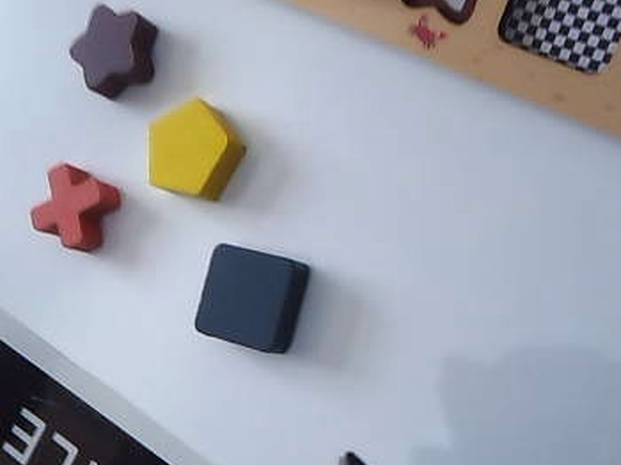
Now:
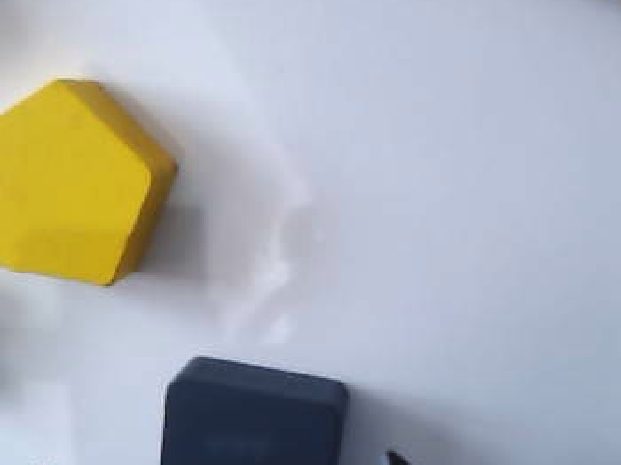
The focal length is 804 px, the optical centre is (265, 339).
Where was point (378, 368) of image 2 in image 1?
[327, 258]
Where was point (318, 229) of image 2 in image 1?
[306, 182]
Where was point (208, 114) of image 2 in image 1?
[264, 125]
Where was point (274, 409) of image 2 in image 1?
[264, 259]
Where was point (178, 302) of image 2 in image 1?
[233, 219]
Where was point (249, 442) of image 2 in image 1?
[249, 277]
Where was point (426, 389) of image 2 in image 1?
[349, 271]
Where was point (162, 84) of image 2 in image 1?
[246, 110]
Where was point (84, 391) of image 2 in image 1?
[178, 267]
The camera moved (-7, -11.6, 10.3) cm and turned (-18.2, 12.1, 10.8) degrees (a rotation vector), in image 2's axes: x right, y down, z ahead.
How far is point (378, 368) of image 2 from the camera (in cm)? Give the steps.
Match in image 1: (327, 258)
Lens distortion: small
With the camera's turn undone = (327, 258) rotated by (18.2, -12.1, -10.8) degrees = (110, -14)
Parallax in y = -14 - 368 = -382 px
Pixels from centre = -14 - 339 = -353 px
Depth = (focal length * move down - pixels from centre * move ahead) / parallax = (804 * (-11.6) - (-353) * 10.3) / (-382) = (-9326.4 - (-3635.9)) / (-382) = -5690.5 / (-382) = 14.9 cm
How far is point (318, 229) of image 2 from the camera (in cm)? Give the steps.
Match in image 1: (306, 182)
Lens distortion: small
With the camera's turn undone = (306, 182) rotated by (18.2, -12.1, -10.8) degrees = (67, -104)
Parallax in y = -104 - 229 = -333 px
Pixels from centre = -104 - 339 = -443 px
Depth = (focal length * move down - pixels from centre * move ahead) / parallax = (804 * (-11.6) - (-443) * 10.3) / (-333) = (-9326.4 - (-4562.9)) / (-333) = -4763.5 / (-333) = 14.3 cm
